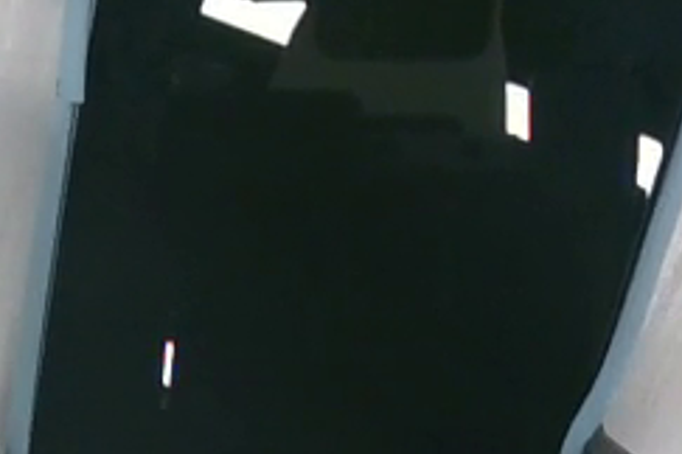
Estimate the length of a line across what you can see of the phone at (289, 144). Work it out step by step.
Physical size ~ 7.3 cm
Endpoints: (64, 104), (653, 209)
Size in the image = sqrt((653 - 64)**2 + (209 - 104)**2) = 598 px
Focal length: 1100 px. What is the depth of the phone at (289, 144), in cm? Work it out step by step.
Distance = focal length * physical size / size in the image = 1100 * 7.3 / 598 = 13.4 cm
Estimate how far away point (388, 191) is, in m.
0.134
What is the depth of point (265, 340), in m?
0.140
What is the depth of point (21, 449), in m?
0.147
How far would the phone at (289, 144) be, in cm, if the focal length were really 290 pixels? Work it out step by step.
Distance = focal length * physical size / size in the image = 290 * 7.3 / 598 = 3.5 cm
